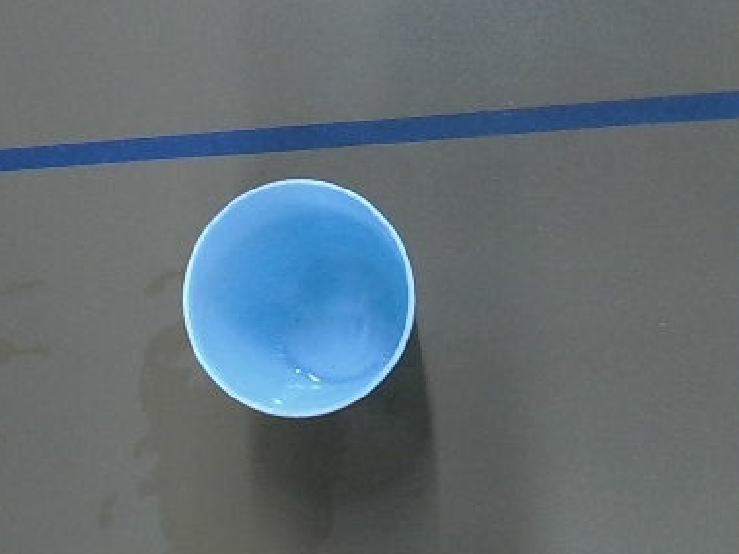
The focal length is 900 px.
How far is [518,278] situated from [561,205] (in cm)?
3.3

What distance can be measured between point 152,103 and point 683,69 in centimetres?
21.6

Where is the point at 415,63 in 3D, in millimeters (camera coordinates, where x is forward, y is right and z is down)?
(370, 18, -86)

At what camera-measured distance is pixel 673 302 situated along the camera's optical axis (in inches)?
13.67

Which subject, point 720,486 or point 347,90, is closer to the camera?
point 720,486

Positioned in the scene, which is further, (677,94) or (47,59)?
(47,59)

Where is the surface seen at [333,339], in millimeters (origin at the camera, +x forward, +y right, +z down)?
(363, -15, 25)

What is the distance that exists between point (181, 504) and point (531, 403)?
152 mm

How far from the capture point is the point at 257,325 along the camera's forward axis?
0.350 metres

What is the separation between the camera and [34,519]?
1.260ft

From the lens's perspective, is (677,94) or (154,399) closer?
(677,94)

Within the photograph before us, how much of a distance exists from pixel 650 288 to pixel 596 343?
2.9 centimetres

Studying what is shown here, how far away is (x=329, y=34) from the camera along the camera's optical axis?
376 millimetres

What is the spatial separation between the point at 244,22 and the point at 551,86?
0.427 ft

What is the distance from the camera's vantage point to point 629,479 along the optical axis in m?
0.345

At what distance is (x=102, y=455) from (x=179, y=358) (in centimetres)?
5.5

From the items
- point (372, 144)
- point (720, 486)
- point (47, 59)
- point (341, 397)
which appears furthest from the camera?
point (47, 59)

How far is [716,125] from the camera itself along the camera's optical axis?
349 millimetres

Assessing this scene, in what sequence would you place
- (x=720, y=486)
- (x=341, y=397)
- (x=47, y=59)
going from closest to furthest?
(x=341, y=397), (x=720, y=486), (x=47, y=59)

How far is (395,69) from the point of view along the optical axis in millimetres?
371

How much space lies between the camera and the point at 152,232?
0.384 meters

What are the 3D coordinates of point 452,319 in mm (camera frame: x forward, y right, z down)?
(360, 33, 17)

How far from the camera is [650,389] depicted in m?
0.346
